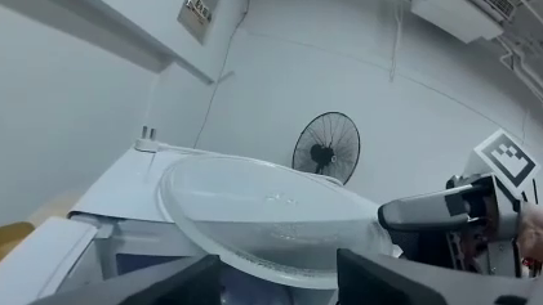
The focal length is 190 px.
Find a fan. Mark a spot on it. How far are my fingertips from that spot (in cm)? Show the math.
Where the fingertips would meet: pixel (291, 243), depth ~ 11.0 cm
Fan: pixel (328, 148), depth ~ 165.8 cm
Ahead = object depth - fingertip depth = 165.8 - 11.0 = 154.8 cm
Right of the fingertips ~ 42.7 cm
Down from the fingertips ~ -10.6 cm
Straight-line distance = sqrt(ahead**2 + right**2 + down**2) = sqrt(154.8**2 + 42.7**2 + (-10.6)**2) = 160.9 cm
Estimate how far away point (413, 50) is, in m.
1.744
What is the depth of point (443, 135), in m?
1.793
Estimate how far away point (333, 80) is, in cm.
183.5
